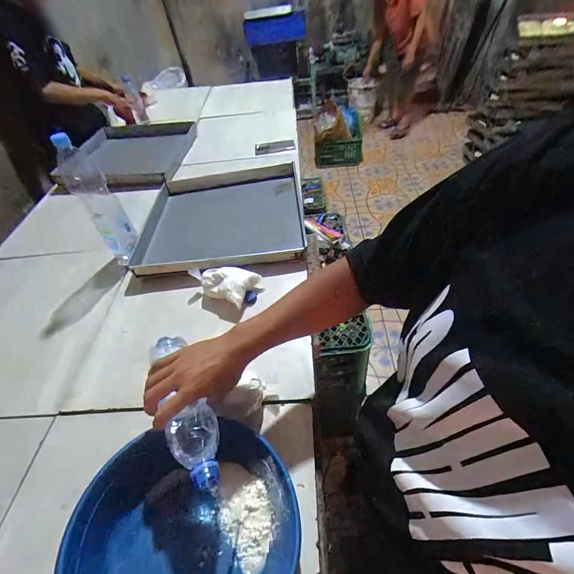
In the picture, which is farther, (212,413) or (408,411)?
(212,413)

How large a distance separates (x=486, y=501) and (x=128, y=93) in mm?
1848

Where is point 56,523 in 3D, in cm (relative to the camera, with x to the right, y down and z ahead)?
(-41.7, 42.7, 55.4)

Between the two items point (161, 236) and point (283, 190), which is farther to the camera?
point (161, 236)

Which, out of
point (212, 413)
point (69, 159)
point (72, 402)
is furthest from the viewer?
point (69, 159)

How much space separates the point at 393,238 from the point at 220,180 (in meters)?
0.816

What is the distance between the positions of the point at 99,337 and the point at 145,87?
1.533 metres

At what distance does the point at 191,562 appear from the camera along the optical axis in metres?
0.391

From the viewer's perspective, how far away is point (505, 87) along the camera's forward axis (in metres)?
2.100

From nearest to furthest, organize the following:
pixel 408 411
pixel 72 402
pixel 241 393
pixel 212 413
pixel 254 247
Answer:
pixel 408 411 < pixel 212 413 < pixel 241 393 < pixel 72 402 < pixel 254 247

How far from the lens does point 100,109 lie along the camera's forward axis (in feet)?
5.280

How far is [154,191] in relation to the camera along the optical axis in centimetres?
114.0

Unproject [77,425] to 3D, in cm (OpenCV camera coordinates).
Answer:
(-43.1, 28.4, 63.1)

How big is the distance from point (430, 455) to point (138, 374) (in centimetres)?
54.5

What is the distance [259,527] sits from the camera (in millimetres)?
416

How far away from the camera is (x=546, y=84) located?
2045mm

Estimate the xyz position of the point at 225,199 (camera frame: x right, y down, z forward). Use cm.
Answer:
(-23.7, -33.5, 117.3)

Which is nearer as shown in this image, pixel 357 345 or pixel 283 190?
pixel 357 345

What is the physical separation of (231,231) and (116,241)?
656 millimetres

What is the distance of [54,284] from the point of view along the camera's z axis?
102.7cm

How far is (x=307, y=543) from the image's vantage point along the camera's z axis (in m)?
0.413

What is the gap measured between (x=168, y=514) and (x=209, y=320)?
0.360 meters

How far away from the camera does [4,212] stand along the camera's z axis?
4.396 ft
